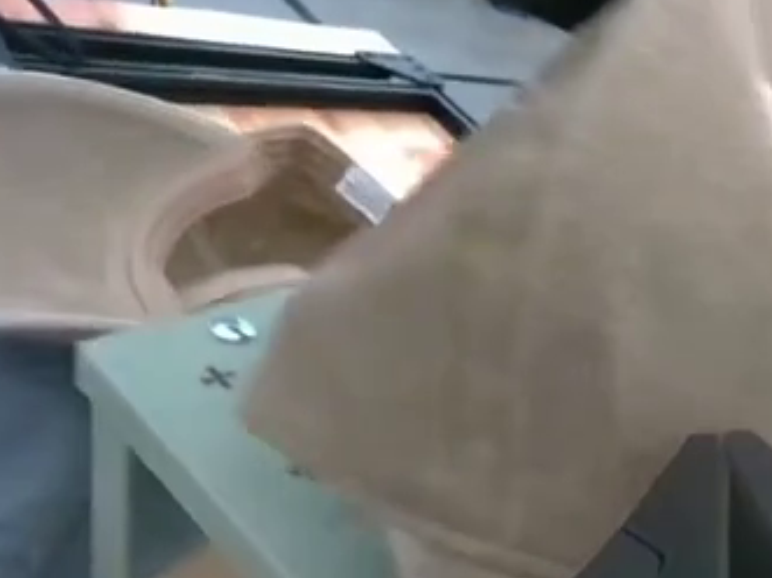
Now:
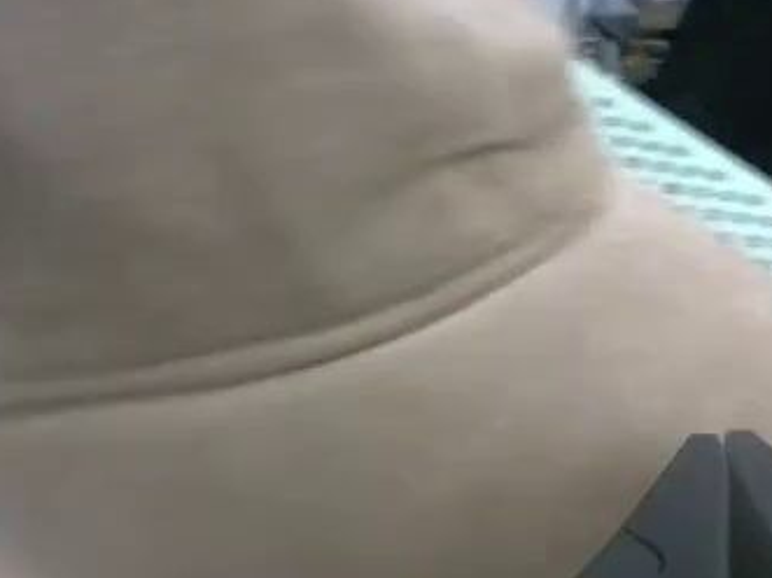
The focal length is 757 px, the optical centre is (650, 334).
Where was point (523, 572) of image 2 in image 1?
out of view
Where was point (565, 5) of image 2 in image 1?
hidden
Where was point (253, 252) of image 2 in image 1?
hidden
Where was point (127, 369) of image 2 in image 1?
out of view
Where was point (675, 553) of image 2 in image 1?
on the gripper
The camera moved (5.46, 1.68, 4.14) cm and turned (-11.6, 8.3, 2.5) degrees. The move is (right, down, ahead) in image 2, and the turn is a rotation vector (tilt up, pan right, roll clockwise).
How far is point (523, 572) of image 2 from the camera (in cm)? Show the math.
In image 1: out of view, so can't triangulate
Estimated depth ≈ 12.6 cm
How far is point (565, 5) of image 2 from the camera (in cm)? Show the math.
In image 1: hidden, so can't triangulate
Estimated depth ≈ 282.7 cm
